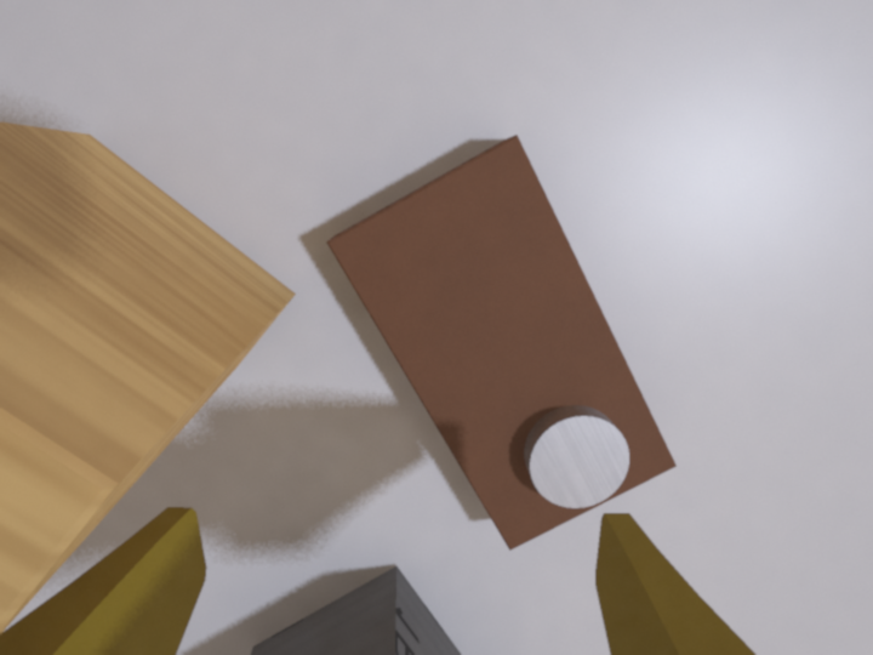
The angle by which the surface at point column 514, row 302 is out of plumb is 90°.
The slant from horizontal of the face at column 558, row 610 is 0°.
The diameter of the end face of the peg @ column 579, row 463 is 0.9in.
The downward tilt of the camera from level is 75°.
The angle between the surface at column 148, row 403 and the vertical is 0°.
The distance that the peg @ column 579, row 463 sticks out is 0.3in.
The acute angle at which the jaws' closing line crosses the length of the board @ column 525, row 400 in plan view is 62°.
